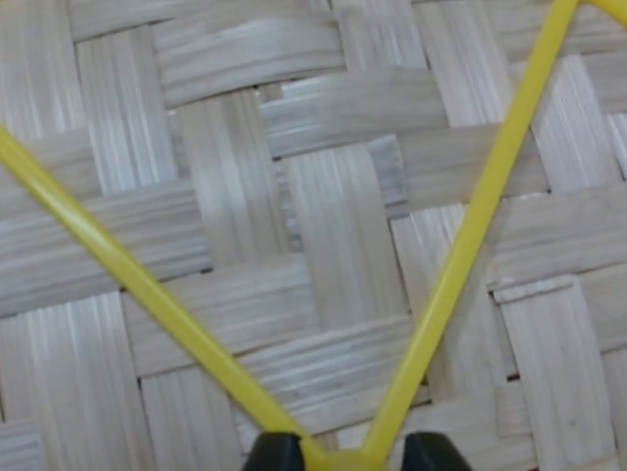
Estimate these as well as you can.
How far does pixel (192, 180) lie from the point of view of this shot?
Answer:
12.2 cm
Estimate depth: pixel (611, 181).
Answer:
12.8 cm
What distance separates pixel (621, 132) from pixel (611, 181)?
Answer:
0.9 cm
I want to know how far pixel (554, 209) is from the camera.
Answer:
12.6 cm
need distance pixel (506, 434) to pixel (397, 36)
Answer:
6.1 cm
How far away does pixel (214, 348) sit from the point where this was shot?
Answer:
11.7 cm
